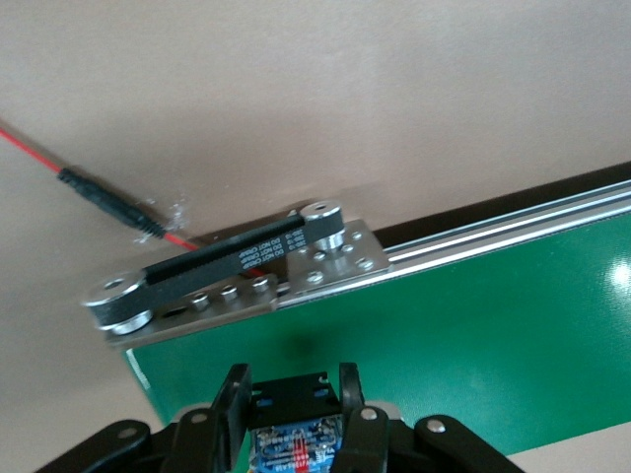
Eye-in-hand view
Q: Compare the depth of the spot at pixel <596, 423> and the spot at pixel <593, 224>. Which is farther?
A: The spot at pixel <596, 423>
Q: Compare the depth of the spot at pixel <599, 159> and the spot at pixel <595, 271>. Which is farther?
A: The spot at pixel <599, 159>
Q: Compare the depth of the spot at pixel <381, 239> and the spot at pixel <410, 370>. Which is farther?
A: The spot at pixel <381, 239>
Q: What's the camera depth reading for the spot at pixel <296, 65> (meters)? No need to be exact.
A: 0.20 m
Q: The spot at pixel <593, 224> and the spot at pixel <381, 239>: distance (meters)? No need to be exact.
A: 0.11 m
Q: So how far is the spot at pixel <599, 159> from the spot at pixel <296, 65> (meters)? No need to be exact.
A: 0.20 m
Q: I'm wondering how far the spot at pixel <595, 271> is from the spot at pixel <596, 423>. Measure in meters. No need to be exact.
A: 0.11 m
